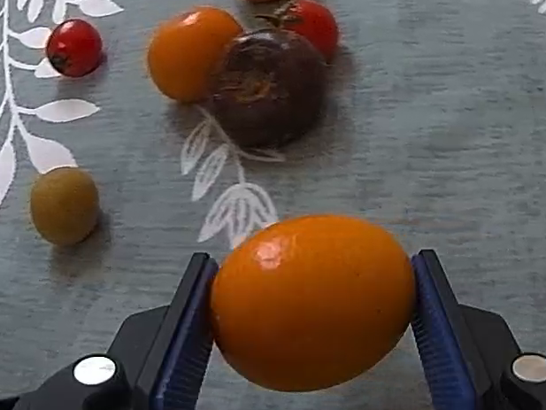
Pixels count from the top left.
If a sensor reports each object's distance from the lens in meters, which reading would be higher, the red tomato at pixel column 311, row 19 or the orange at pixel column 311, row 299? Answer: the red tomato
If fog creeps into the image from the top edge, which of the red tomato at pixel column 311, row 19 or the dark fruit at pixel column 266, row 83 is swallowed first? Answer: the red tomato
Is the sign of range_to(the orange at pixel column 311, row 299) minus range_to(the dark fruit at pixel column 266, row 83) negative or positive? Answer: negative
